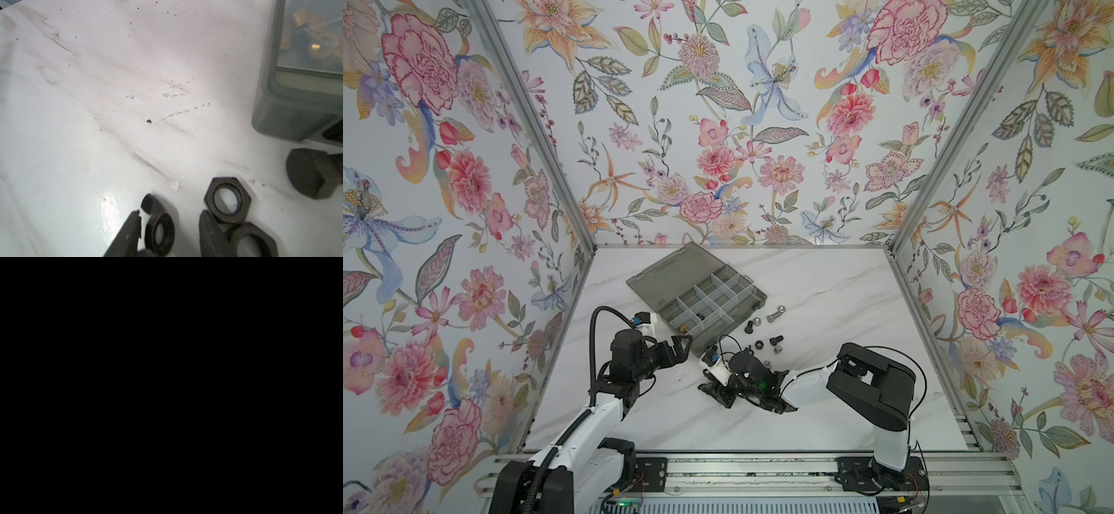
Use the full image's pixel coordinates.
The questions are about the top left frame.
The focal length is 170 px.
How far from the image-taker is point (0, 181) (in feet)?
0.459

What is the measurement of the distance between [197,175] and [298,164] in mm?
60

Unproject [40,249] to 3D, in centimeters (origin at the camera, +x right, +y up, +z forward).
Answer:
(-8.9, -7.7, 11.2)

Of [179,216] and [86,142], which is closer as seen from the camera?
[179,216]

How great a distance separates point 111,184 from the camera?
0.406 ft

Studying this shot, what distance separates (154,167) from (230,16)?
17.9 cm

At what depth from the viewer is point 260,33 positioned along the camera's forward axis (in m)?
0.167

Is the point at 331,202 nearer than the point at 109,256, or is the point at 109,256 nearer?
the point at 109,256

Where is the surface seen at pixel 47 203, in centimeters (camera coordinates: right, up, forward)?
(-9.5, -5.4, 12.5)

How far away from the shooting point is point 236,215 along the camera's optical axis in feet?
0.297

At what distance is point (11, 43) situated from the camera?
0.241m

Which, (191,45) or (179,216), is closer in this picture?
(179,216)

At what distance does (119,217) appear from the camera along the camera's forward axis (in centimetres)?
11.3

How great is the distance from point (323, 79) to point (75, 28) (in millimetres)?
290

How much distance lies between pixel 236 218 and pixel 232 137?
5.3 centimetres

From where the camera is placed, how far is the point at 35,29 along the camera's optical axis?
0.248m

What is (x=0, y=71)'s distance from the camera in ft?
0.700
